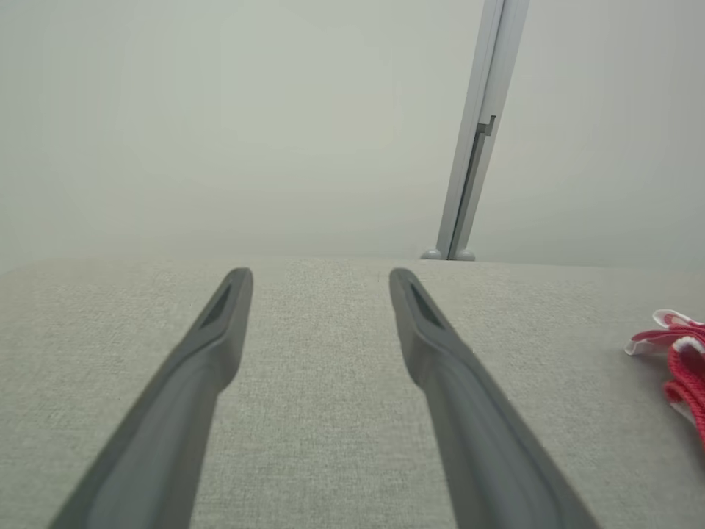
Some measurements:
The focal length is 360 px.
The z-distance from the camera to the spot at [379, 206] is 0.699 m.
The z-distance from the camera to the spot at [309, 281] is 0.370 m.
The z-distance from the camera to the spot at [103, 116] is 0.589 m.
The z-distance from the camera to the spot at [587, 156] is 0.674 m.
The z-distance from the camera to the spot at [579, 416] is 0.239 m.
